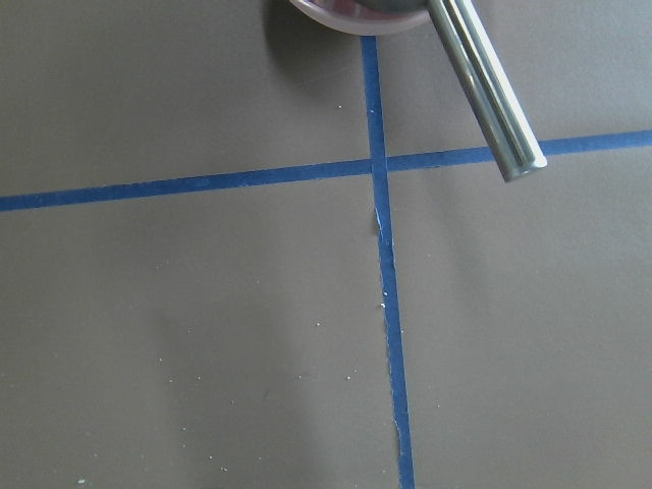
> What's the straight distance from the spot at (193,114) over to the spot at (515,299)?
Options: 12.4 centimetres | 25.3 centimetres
25.3 centimetres
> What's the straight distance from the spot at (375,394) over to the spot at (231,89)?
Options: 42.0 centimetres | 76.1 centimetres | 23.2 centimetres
23.2 centimetres
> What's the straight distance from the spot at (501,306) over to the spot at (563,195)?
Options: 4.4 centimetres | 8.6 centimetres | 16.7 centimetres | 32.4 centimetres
8.6 centimetres
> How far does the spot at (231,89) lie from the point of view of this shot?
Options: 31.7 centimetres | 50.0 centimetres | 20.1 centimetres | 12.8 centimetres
31.7 centimetres
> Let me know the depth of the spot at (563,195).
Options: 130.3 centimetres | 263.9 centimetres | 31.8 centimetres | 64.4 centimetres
31.8 centimetres
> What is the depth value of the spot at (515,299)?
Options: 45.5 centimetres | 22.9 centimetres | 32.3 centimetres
32.3 centimetres
